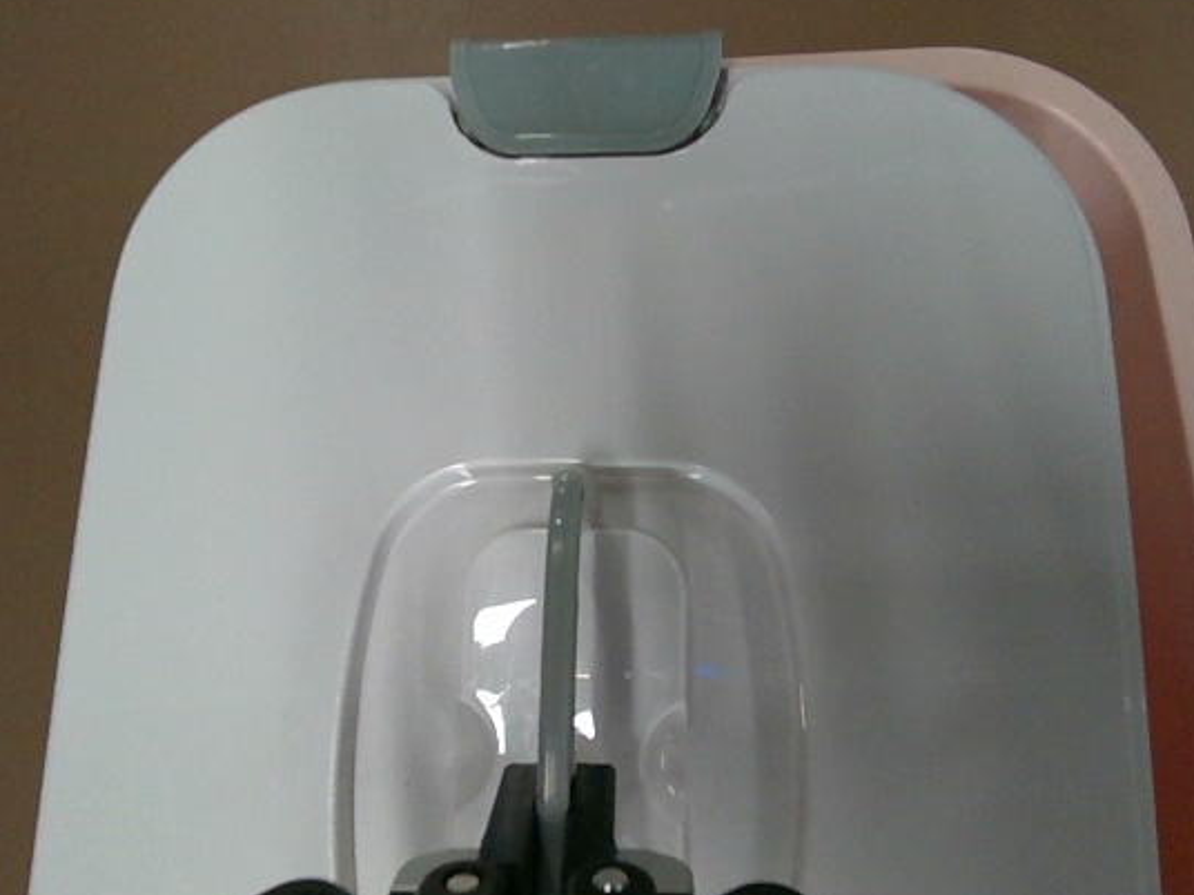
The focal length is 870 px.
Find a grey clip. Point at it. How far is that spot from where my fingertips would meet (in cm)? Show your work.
Where the fingertips would meet: at (556, 819), depth ≈ 16.4 cm
Grey clip: at (555, 94), depth ≈ 20.1 cm
Forward = object depth - fingertip depth = 20.1 - 16.4 = 3.7 cm
Right of the fingertips ≈ -0.3 cm
Down from the fingertips ≈ -15.5 cm
Distance = sqrt(forward^2 + right^2 + down^2) = sqrt(3.7^2 + (-0.3)^2 + (-15.5)^2) = 15.9 cm
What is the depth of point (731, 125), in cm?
20.9
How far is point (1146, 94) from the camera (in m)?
0.373
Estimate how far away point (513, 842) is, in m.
0.132
